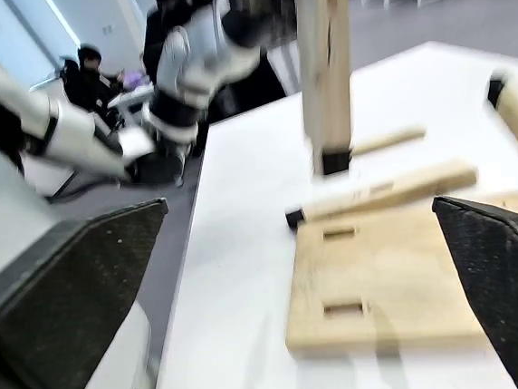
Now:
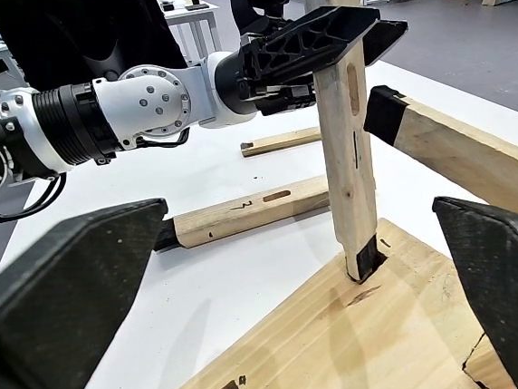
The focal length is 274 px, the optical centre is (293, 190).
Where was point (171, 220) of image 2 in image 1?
[299, 209]
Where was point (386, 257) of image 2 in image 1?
hidden
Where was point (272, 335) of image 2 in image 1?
[392, 289]
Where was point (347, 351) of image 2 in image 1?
[460, 302]
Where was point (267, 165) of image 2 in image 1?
[368, 164]
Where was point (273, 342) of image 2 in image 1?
[395, 293]
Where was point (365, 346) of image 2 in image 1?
hidden
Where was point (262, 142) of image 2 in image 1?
[361, 145]
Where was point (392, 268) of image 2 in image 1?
hidden
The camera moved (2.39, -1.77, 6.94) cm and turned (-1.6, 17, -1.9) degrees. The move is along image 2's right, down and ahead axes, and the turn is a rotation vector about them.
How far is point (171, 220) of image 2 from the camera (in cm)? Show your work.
Same point in image 1: (299, 209)
Lens distortion: small
Corrected for the turn = (299, 209) rotated by (1.6, -17, 1.9) degrees = (215, 201)
Shift in x = 215 - 171 = 44 px
Pixels from centre = 215 - 293 = -78 px
Depth = (focal length * move right - pixels from centre * move ahead) / shift = (274 * 2.39 - (-78) * 6.94) / 44 = (654.86 - (-541.32)) / 44 = 1196.18 / 44 = 27.2 cm
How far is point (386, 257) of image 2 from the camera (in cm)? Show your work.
Same point in image 1: hidden, so can't triangulate
Depth by eye: about 22.2 cm
